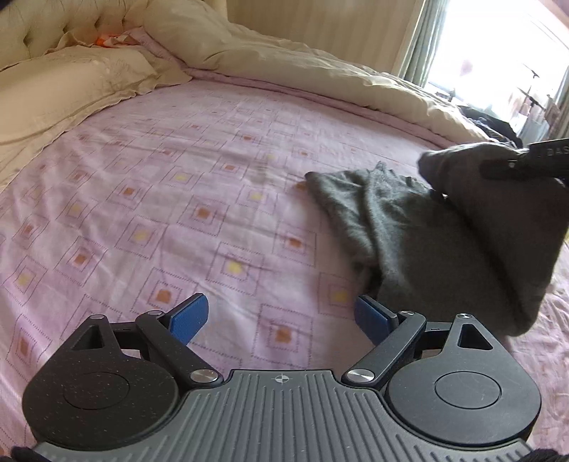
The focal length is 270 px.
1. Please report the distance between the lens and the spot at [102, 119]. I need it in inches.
Its depth is about 13.1 in.
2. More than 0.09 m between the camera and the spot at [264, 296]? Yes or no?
yes
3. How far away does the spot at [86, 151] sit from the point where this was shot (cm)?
The spot at [86, 151] sits about 25.6 cm away.
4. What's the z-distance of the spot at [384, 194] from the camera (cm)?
About 29.0 cm.
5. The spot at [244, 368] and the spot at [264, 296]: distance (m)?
Just about 0.053 m.
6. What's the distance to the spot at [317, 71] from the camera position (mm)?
Around 566 mm.
